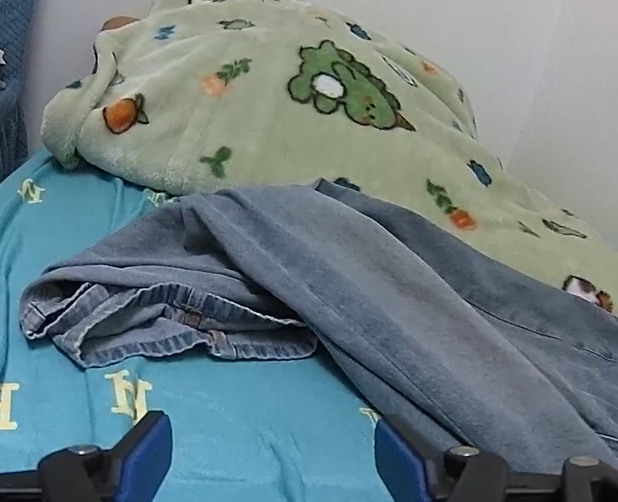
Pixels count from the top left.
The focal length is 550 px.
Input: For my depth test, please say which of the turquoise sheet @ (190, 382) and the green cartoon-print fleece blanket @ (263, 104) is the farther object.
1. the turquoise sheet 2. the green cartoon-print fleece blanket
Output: 2. the green cartoon-print fleece blanket
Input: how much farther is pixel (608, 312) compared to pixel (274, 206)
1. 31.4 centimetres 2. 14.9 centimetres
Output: 2. 14.9 centimetres
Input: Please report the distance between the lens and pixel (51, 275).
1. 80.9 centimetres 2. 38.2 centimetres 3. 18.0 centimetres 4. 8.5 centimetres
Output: 2. 38.2 centimetres
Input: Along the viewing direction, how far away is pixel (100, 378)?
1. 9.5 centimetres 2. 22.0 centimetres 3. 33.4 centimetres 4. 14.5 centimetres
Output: 3. 33.4 centimetres
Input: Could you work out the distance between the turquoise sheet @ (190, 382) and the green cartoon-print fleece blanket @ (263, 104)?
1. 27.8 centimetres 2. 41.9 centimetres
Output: 2. 41.9 centimetres
